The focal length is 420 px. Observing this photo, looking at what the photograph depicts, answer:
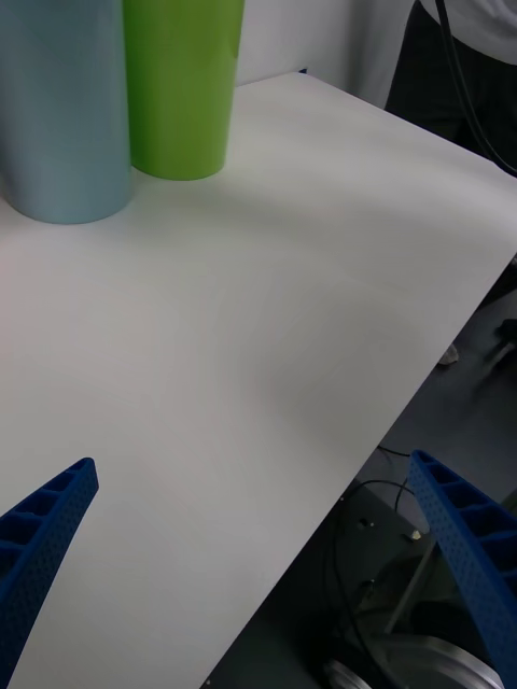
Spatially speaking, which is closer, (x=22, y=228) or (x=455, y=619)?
(x=455, y=619)

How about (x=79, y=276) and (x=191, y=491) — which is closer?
(x=191, y=491)

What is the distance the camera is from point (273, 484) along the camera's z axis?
13.12 inches

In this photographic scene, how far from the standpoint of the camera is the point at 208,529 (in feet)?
1.002

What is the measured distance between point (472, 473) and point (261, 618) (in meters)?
0.776

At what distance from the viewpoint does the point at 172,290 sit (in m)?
0.456

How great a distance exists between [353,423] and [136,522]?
199mm

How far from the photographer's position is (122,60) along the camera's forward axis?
1.393 ft

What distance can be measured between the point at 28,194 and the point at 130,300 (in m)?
0.175

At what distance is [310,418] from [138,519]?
164mm

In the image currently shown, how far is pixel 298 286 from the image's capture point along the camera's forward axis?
1.605ft

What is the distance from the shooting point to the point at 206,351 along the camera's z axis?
41.0 cm

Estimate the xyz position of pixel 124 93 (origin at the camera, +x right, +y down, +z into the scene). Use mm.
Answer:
(-142, -272, 449)

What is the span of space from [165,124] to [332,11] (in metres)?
0.657

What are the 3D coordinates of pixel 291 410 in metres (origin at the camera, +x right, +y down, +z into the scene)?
(0.031, 0.057, 0.379)

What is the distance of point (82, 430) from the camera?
341 millimetres

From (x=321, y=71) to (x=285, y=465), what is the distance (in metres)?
1.021

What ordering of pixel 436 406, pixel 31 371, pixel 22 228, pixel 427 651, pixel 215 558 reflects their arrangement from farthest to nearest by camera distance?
pixel 436 406
pixel 22 228
pixel 427 651
pixel 31 371
pixel 215 558

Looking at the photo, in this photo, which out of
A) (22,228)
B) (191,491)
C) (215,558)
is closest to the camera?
(215,558)

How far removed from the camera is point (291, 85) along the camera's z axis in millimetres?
882

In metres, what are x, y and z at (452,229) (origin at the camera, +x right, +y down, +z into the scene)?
(0.290, -0.173, 0.622)

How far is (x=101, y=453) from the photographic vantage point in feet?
1.083

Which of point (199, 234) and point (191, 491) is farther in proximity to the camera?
point (199, 234)
